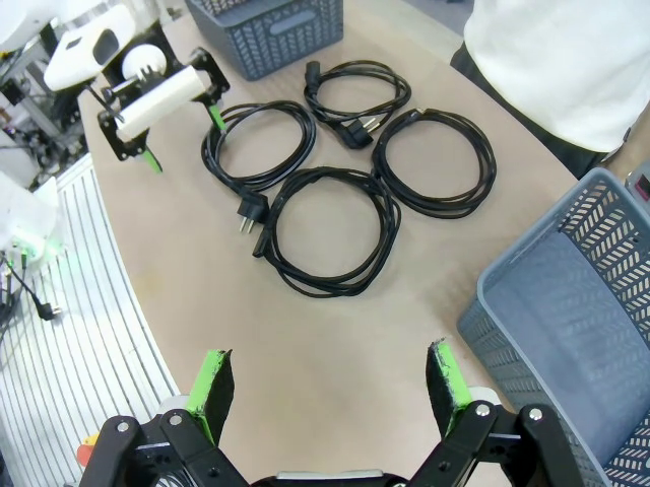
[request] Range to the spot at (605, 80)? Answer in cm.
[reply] The camera is separated from the spot at (605, 80) by 36.1 centimeters.
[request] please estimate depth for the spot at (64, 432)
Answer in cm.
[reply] The z-distance from the camera to the spot at (64, 432) is 50.3 centimeters.
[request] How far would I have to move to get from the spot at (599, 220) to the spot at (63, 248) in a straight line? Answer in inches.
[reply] The distance separating the spot at (599, 220) and the spot at (63, 248) is roughly 37.3 inches.
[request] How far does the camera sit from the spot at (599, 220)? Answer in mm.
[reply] The spot at (599, 220) is at a depth of 341 millimeters.
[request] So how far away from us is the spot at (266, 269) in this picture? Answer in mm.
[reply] Along the camera's viewing axis, the spot at (266, 269) is 439 millimeters out.
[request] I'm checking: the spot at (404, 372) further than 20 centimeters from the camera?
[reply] Yes
